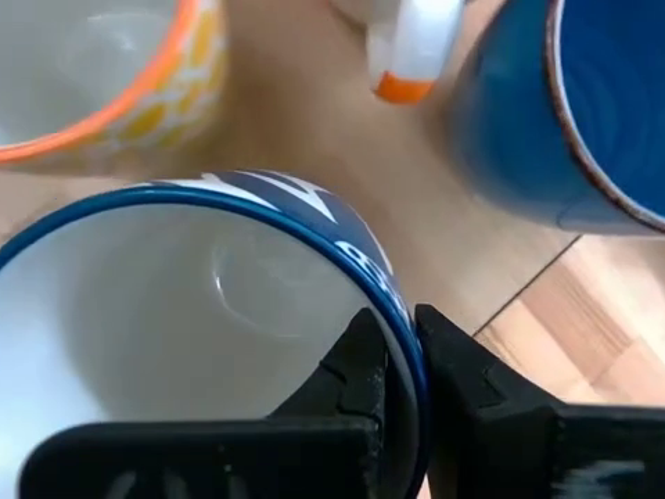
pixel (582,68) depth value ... 17.3 centimeters
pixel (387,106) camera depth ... 19.3 centimeters
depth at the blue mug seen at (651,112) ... 15.6 centimeters
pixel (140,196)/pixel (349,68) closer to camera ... Pixel (140,196)
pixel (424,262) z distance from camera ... 19.8 centimeters
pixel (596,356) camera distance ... 25.4 centimeters
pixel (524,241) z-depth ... 20.1 centimeters
